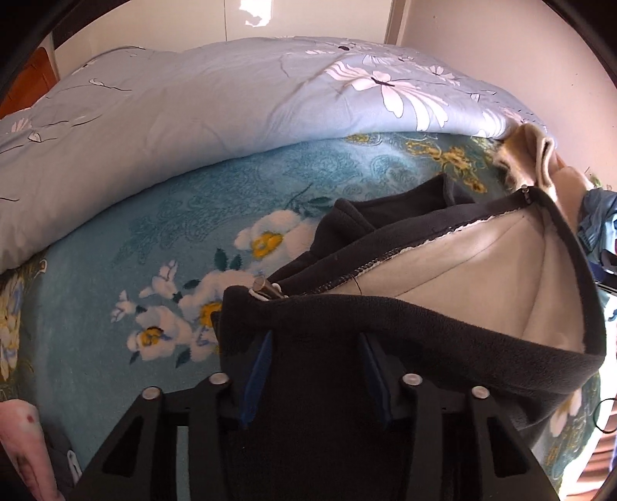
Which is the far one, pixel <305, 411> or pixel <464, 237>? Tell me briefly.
Pixel <464, 237> is further away.
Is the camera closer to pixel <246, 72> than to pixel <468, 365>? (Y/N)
N
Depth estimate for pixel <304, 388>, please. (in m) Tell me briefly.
Pixel <304, 388> sits about 0.120 metres away.
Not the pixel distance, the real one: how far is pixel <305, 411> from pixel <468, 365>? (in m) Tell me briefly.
Looks like 0.092 metres.
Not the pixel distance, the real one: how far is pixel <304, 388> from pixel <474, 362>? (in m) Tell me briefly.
Roughly 0.095 metres.
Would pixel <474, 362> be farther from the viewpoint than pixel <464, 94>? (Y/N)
N
